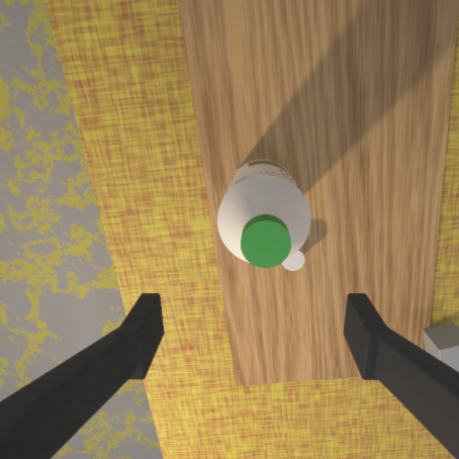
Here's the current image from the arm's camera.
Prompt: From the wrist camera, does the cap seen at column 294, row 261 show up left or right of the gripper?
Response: Right

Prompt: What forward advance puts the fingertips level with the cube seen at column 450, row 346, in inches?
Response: About 7 inches

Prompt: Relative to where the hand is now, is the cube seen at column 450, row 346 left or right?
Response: Right

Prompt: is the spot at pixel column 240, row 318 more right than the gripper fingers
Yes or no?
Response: No

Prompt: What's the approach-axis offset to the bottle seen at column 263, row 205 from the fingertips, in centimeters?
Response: About 9 centimeters

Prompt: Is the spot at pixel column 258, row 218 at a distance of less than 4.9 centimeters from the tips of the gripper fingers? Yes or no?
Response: No

